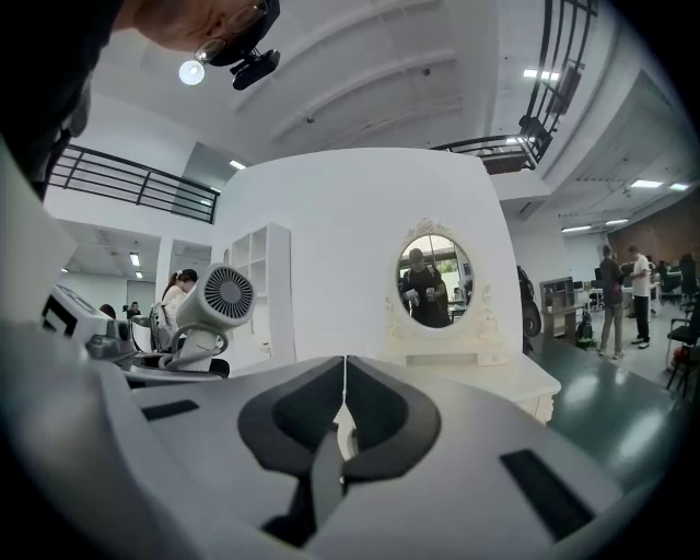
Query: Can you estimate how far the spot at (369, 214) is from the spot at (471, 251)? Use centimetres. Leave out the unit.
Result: 71.1
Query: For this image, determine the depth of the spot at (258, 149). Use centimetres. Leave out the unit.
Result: 371.2
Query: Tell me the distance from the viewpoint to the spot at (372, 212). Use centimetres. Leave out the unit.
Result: 112.6
